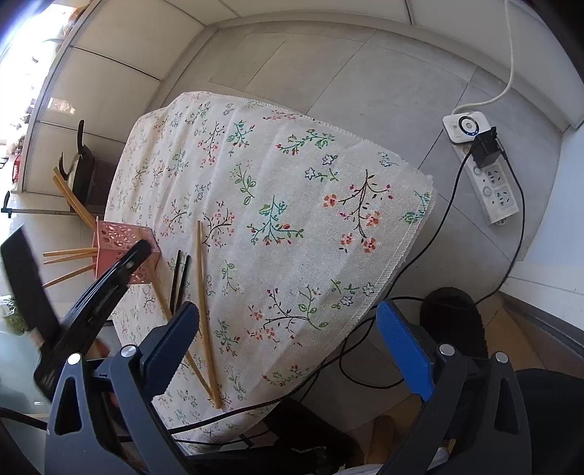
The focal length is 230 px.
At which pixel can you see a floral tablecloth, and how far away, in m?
(277, 204), 0.194 m

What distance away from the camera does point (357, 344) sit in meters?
0.399

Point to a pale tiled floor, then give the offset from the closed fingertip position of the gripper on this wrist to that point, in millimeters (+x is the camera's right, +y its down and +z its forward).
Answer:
(346,72), offset (146, -462, 308)

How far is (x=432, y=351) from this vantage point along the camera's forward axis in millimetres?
63

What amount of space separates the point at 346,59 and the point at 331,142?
49.4 centimetres

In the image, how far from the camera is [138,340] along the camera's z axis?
0.357 m

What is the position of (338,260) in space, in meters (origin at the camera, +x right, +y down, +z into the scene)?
(0.037, 0.014, 0.162)

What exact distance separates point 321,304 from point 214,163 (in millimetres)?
196

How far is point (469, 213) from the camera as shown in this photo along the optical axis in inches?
12.01

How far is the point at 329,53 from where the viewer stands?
0.462m

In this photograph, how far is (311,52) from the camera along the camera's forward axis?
19.41 inches

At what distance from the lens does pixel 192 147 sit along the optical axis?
27.4 centimetres

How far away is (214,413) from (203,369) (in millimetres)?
76

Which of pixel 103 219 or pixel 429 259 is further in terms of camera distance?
pixel 103 219

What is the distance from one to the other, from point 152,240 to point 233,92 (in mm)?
618

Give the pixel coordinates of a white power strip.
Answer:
[481,171]

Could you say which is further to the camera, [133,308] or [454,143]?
[133,308]

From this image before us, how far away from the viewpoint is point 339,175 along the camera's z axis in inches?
6.54

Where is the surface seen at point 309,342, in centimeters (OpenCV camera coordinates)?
(1.7, 8.2, 17.1)
